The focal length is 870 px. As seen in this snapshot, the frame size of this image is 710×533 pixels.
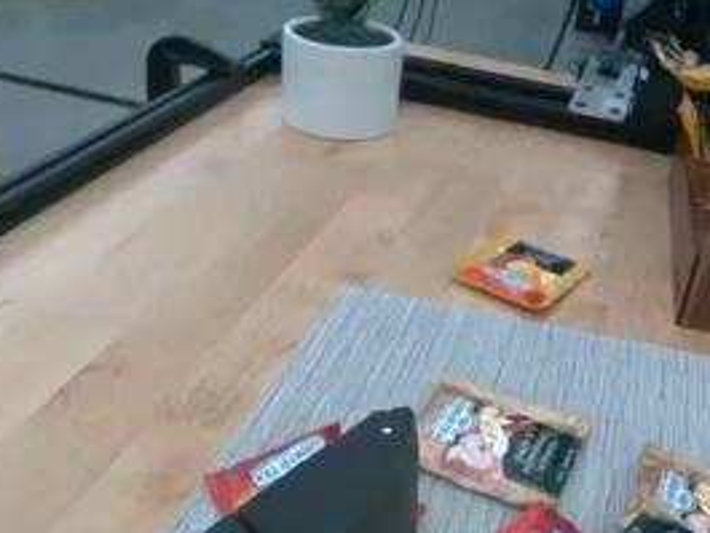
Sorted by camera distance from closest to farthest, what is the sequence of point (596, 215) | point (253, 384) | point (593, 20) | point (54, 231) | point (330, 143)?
point (253, 384) < point (54, 231) < point (596, 215) < point (330, 143) < point (593, 20)

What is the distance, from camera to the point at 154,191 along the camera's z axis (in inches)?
23.32

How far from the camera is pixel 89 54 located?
3.345 meters

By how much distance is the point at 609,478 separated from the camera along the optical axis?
0.372 m

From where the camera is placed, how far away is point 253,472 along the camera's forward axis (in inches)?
14.35

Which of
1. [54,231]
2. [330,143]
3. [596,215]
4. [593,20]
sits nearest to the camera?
[54,231]

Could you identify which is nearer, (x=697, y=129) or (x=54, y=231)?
(x=54, y=231)

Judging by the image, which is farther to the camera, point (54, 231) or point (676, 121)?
point (676, 121)

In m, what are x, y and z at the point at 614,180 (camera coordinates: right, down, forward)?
(0.204, -0.067, 0.658)

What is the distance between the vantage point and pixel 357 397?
1.369 feet

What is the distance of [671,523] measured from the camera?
1.060 feet

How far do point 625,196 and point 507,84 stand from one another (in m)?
0.214

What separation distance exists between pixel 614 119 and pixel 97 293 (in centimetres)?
45.0

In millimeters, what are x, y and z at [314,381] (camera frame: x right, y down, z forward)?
(-17, 56, 427)

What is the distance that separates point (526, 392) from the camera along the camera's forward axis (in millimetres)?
426

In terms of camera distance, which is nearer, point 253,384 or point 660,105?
point 253,384

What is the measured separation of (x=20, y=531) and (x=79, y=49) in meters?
3.298

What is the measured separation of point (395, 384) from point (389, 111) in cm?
33.2

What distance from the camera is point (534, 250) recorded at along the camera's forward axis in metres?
0.544

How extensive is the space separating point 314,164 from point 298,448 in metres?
0.309

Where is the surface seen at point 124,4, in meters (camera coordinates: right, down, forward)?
(-0.964, -1.130, 3.957)

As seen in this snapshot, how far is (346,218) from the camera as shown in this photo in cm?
57.5

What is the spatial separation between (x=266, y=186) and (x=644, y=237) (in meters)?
0.262
